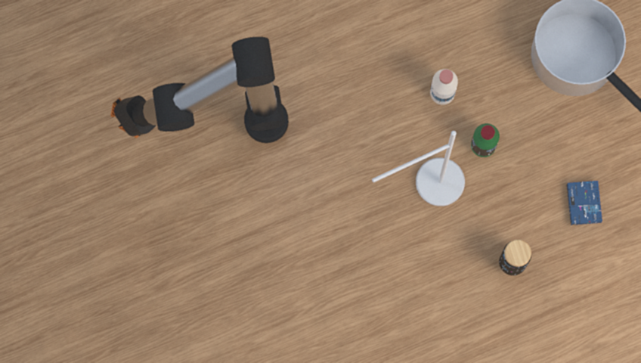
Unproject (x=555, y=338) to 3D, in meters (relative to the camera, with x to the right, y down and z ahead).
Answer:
(0.515, 0.344, 4.230)

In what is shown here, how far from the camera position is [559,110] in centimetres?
433.6

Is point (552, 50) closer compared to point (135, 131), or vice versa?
point (135, 131)

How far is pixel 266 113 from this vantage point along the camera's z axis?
4142mm

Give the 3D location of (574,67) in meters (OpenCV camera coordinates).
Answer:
(0.574, -0.257, 4.352)

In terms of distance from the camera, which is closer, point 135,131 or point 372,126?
point 135,131

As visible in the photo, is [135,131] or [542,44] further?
[542,44]

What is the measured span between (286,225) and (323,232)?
8.2 cm

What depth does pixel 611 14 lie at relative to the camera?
4.279 m

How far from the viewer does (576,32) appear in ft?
14.335

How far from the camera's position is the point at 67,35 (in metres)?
4.377

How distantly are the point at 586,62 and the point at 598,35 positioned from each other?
0.225ft

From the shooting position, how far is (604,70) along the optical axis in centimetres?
435.1

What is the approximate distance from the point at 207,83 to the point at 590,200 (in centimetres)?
95.4

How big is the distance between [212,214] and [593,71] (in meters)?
0.915

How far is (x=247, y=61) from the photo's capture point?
12.456ft

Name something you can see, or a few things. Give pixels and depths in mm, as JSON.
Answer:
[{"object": "bottle", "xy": [444, 86], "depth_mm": 4224}, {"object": "box", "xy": [584, 203], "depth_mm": 4270}]

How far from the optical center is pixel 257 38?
3808 millimetres
